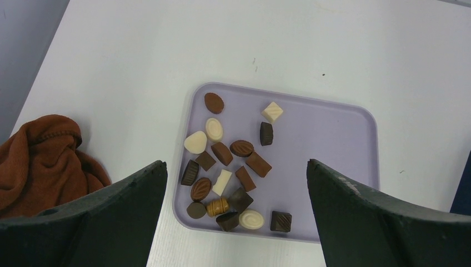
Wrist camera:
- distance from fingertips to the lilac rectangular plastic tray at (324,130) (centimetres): 28
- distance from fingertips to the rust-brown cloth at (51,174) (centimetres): 26
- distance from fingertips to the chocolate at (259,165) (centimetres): 20
